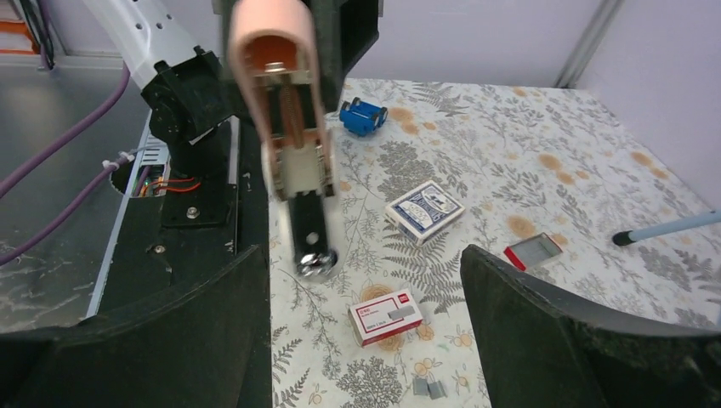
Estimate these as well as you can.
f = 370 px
Prompt: Tell me the distance from the viewpoint to the surface at (2, 229). Roughly is fine.
Response: 39 cm

Prompt: Tell me the distance from the viewpoint to the surface at (133, 359). Roughly is fine.
Response: 7 cm

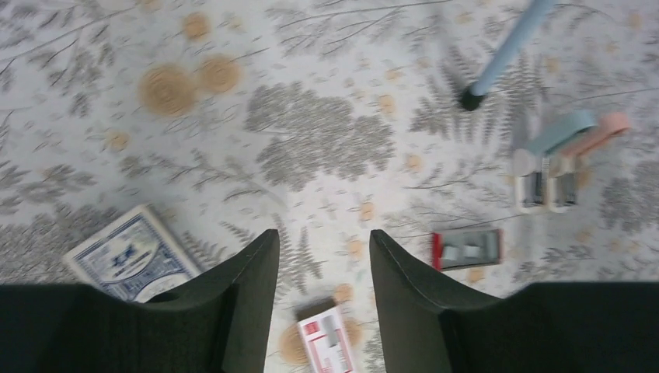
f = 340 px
Prompt: Tell me the distance from the viewpoint to the surface at (193, 68). Roughly is fine.
Response: 26 cm

Prompt: Tell me the distance from the viewpoint to the surface at (328, 149). Roughly is fine.
Response: 29 cm

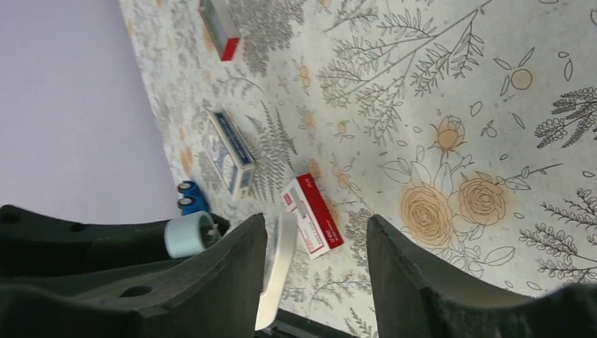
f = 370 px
Prompt: Tell me the distance from the viewpoint to the surface at (92, 240). Roughly is fine.
Response: 19 cm

Prompt: Tell me the distance from the viewpoint to the surface at (79, 65). Roughly is fine.
Response: 76 cm

